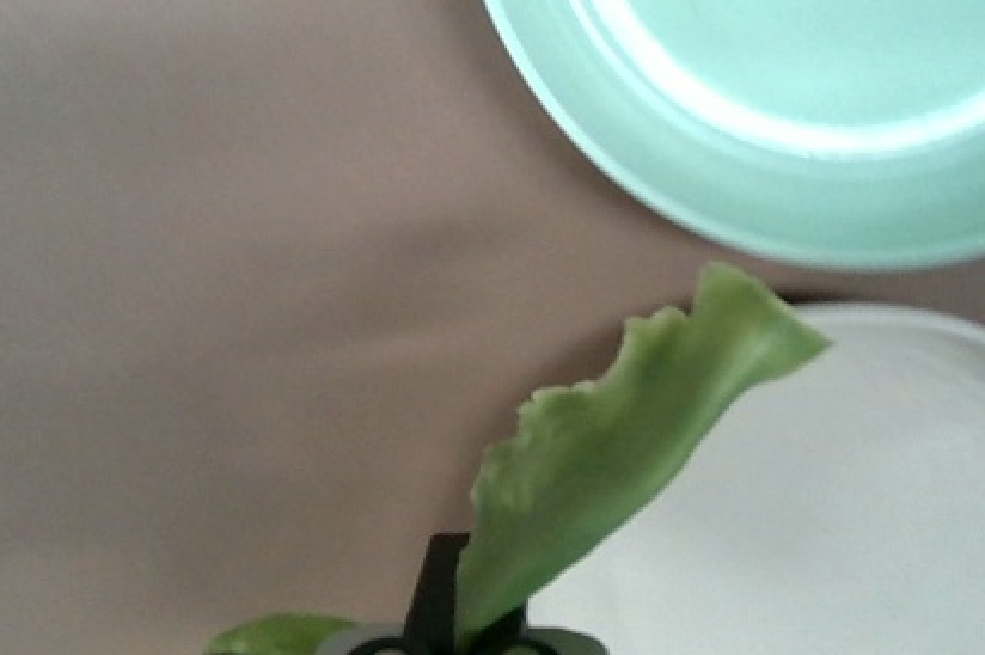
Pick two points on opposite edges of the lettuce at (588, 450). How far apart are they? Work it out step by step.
Real size: about 6.2 cm
Opposite edges: (459, 562), (771, 293)
Size in the image = sqrt((771 - 459)^2 + (562 - 293)^2) = 412 px
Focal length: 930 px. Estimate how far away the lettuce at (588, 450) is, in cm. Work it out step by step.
Depth = focal length * real size / size in the image = 930 * 6.2 / 412 = 14.0 cm
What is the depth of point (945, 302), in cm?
25.7
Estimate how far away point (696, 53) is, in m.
0.221
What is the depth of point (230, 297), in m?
0.255
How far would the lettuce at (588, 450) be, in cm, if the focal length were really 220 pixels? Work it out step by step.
Depth = focal length * real size / size in the image = 220 * 6.2 / 412 = 3.3 cm
